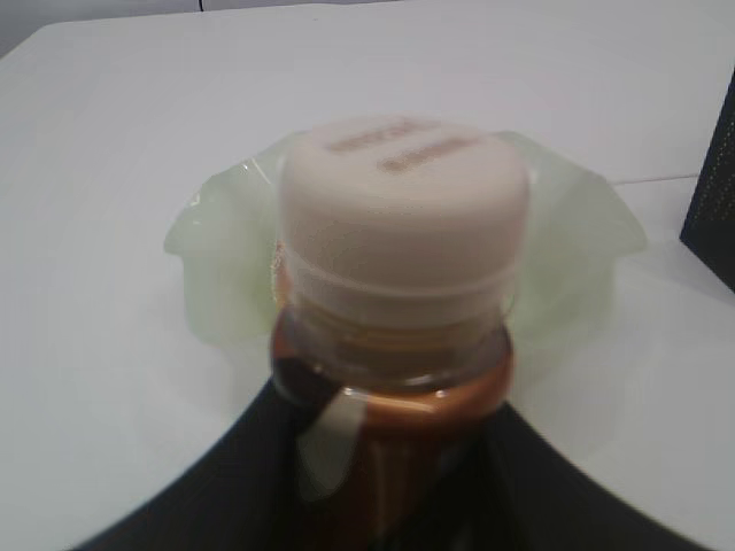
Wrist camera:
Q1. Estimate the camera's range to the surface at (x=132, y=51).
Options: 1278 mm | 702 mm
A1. 702 mm

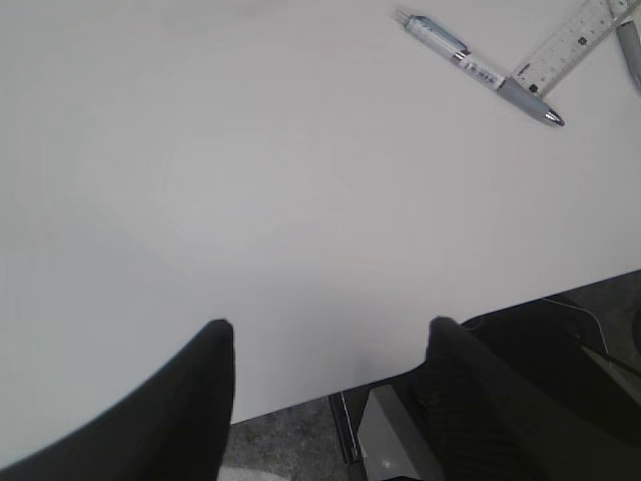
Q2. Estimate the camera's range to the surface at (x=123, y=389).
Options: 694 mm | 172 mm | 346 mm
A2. 346 mm

